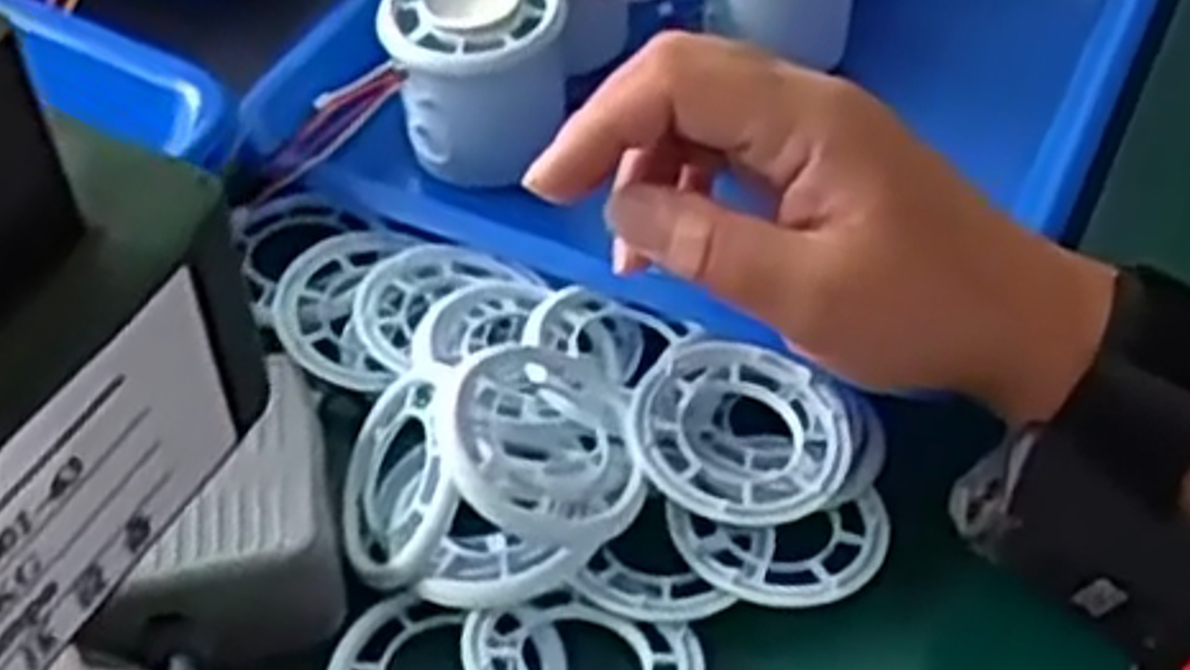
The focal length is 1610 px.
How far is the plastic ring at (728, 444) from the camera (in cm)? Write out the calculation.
Opposite edges: (626, 428), (853, 428)
Real size ~ 5.7 cm
Size in pixels = 853 - 626 = 227 px
Depth = focal length * real size / size in pixels = 1610 * 5.7 / 227 = 40.4 cm
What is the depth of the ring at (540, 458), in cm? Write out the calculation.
Opposite edges: (441, 452), (632, 454)
Real size ~ 4.7 cm
Size in pixels = sqrt((632 - 441)**2 + (454 - 452)**2) = 191 px
Depth = focal length * real size / size in pixels = 1610 * 4.7 / 191 = 39.6 cm
